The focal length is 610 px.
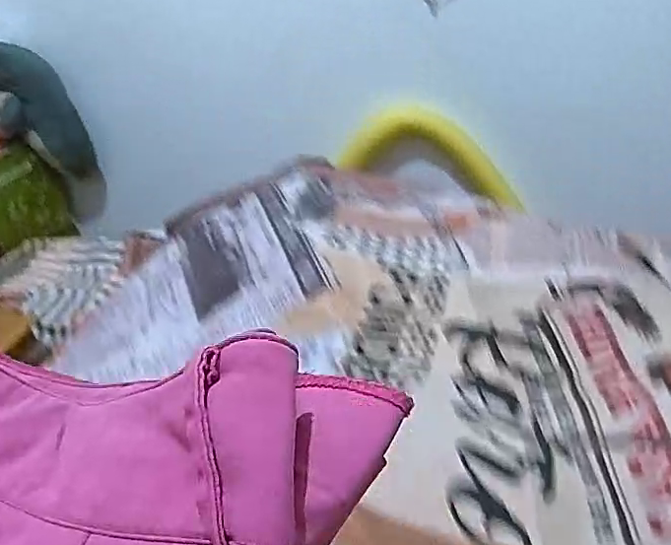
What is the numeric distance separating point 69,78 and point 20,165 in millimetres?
290

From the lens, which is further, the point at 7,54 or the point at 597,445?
the point at 7,54

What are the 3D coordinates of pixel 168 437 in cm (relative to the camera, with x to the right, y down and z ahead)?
(-4.3, 4.2, 14.8)

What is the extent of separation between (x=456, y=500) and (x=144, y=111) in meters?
1.489

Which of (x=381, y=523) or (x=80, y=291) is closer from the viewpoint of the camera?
(x=381, y=523)

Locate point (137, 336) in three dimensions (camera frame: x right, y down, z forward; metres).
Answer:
(-0.203, 0.062, 0.604)

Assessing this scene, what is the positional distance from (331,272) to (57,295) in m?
0.559

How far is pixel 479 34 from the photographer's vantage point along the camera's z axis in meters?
1.283

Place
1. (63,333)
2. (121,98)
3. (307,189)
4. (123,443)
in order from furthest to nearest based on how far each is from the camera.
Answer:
(121,98) > (63,333) > (307,189) > (123,443)

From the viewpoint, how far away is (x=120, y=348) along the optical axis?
0.593 metres

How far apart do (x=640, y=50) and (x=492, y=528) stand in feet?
4.059

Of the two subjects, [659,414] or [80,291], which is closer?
[659,414]

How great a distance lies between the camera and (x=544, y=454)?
1.243 ft

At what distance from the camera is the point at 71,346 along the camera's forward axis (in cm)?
64.1

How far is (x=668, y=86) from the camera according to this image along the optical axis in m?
1.191

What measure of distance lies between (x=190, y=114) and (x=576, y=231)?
117.1cm

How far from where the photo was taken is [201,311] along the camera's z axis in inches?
24.40

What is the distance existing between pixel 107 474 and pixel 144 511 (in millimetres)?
18

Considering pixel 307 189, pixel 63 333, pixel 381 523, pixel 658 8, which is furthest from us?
pixel 658 8

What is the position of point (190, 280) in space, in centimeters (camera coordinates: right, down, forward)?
(-15.7, 0.7, 65.7)

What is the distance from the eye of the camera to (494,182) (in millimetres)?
1405

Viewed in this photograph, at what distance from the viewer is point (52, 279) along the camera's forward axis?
3.206 feet

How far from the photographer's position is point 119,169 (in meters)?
1.681
